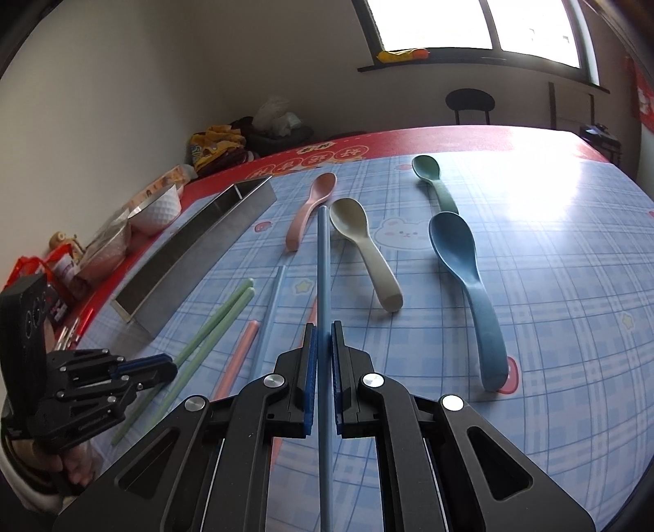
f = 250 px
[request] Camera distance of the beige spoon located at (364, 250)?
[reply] Roughly 0.195 m
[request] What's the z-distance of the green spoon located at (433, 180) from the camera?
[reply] Roughly 0.249 m
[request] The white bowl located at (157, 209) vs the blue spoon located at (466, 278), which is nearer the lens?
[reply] The blue spoon
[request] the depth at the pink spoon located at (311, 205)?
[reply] Roughly 0.286 m
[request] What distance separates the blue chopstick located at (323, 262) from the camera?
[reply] Roughly 0.146 m
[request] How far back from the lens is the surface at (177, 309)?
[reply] Roughly 0.250 m
